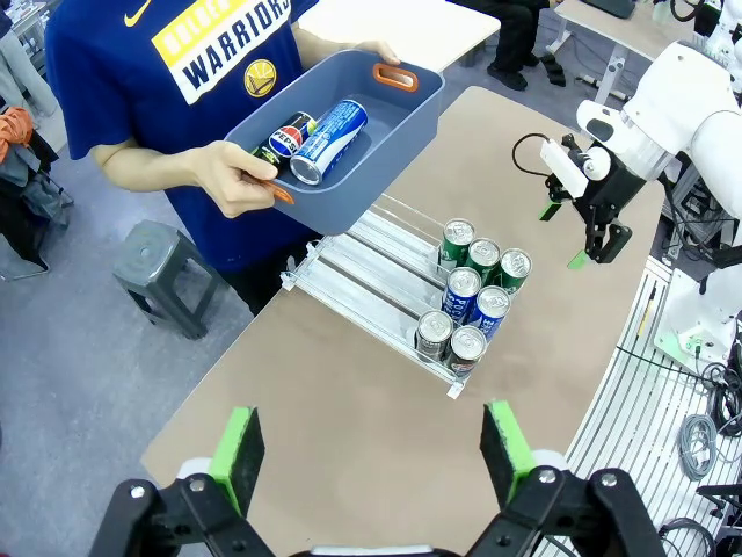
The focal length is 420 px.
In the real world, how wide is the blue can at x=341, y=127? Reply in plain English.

Maybe 4.8 centimeters.

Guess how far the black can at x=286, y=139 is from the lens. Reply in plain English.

The camera is 52.5 centimeters from the black can at x=286, y=139.

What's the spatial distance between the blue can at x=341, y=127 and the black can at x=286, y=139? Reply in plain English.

Looks like 7.6 centimeters.

